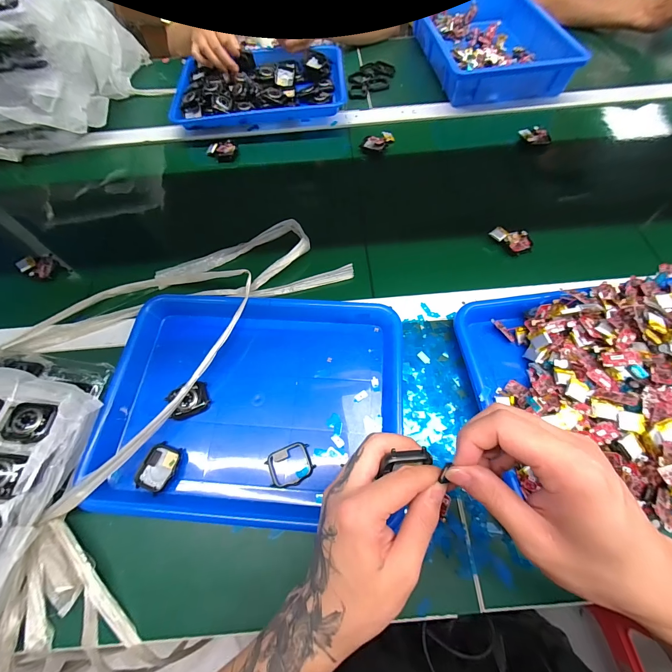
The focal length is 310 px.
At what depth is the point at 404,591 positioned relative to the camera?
0.618ft

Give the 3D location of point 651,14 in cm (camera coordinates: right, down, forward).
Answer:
(63.9, -65.1, 63.3)

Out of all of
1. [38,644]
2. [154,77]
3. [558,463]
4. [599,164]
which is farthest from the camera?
[599,164]

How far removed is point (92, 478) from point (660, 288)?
657 mm

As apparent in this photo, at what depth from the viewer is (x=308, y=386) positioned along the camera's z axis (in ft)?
1.24

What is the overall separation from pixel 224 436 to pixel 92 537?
153 mm

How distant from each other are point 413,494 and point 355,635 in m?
0.09

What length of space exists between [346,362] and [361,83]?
612 mm

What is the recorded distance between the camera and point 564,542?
0.546 ft

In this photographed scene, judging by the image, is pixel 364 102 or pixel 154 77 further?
pixel 154 77

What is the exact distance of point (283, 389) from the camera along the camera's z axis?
37.5 centimetres

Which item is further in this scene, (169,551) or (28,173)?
(28,173)

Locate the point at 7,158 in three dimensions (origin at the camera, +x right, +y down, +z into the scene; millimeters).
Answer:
(-561, -304, 536)

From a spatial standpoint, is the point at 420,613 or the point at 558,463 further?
the point at 420,613

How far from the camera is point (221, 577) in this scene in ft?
1.00

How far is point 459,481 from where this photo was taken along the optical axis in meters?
0.20

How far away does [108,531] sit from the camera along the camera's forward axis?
322 mm

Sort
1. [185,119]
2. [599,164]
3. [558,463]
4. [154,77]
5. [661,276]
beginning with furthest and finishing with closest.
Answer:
1. [599,164]
2. [154,77]
3. [185,119]
4. [661,276]
5. [558,463]

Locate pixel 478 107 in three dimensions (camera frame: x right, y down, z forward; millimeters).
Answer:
(276, -443, 607)

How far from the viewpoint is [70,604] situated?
11.44 inches

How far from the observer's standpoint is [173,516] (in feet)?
0.99

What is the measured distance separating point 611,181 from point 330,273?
1.32 metres

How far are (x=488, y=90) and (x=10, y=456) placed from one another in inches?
34.07
